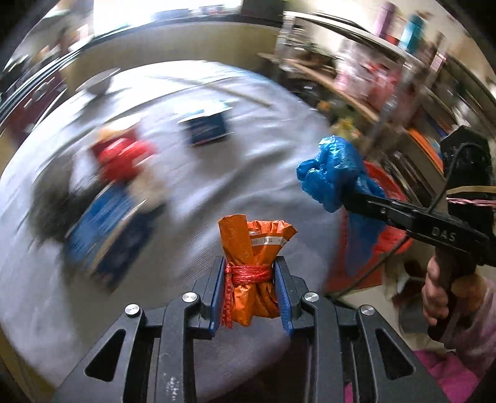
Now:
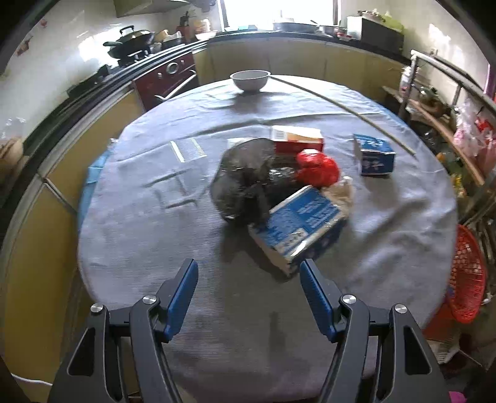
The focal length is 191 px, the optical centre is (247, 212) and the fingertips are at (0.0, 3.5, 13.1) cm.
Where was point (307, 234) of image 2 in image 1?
[102, 240]
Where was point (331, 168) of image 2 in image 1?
[132, 156]
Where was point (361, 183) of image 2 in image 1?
[189, 155]
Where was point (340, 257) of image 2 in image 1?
[160, 251]
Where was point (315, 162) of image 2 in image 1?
[111, 157]
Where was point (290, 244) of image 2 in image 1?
[90, 255]
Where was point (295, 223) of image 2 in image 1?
[91, 232]
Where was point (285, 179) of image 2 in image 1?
[92, 185]
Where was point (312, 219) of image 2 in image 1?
[106, 222]
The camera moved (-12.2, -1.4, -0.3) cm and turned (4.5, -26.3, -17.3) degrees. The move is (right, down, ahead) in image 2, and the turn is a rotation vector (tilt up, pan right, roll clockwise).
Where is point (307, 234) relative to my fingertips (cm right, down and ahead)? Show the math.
Match in image 1: (102, 240)
Lens distortion: too large to triangulate
Estimated depth ~ 18.3 cm
Right of the camera ~ 6.0 cm
Down from the camera ~ 2.1 cm
From the fingertips = (right, down, depth) - fingertips = (6.0, 2.1, 18.3) - (0.0, 3.5, 13.1) = (6.0, -1.4, 5.2) cm
Between the fingers? no
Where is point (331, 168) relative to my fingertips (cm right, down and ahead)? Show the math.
Match in image 1: (132, 156)
Lens distortion: too large to triangulate
Estimated depth ~ 22.2 cm
Right of the camera ~ 10.7 cm
Down from the camera ~ -5.7 cm
From the fingertips = (right, down, depth) - fingertips = (10.7, -5.7, 22.2) - (0.0, 3.5, 13.1) = (10.7, -9.2, 9.1) cm
Between the fingers? no
